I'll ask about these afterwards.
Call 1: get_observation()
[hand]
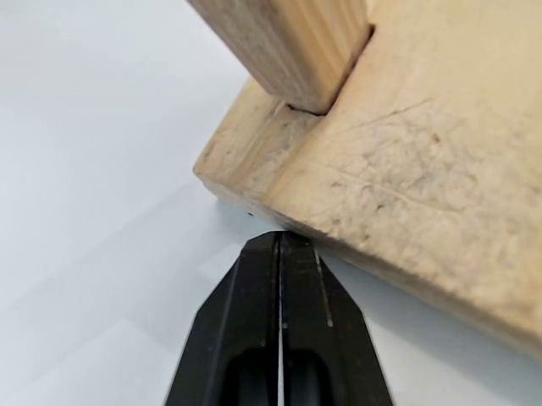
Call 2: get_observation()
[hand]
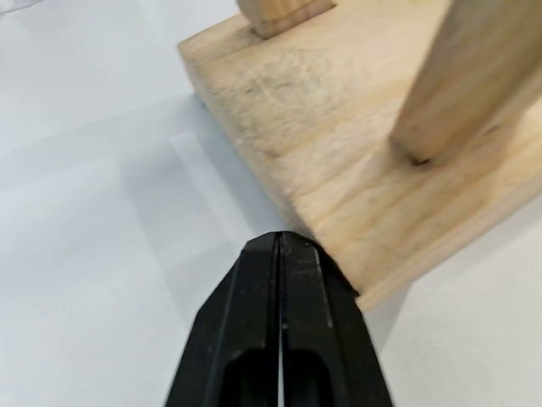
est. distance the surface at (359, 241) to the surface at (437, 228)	2.1 centimeters
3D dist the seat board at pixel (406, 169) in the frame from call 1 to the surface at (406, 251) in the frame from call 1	2.0 centimeters
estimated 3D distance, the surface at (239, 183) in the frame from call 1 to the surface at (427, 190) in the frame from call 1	5.3 centimeters
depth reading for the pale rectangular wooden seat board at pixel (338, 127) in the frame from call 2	9.0 centimeters
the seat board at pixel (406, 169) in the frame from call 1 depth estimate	6.3 centimeters
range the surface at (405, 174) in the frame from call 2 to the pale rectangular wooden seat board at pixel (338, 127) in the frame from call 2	2.8 centimeters
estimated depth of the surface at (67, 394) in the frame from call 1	9.1 centimeters
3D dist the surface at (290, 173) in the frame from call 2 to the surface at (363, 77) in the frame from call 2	5.1 centimeters
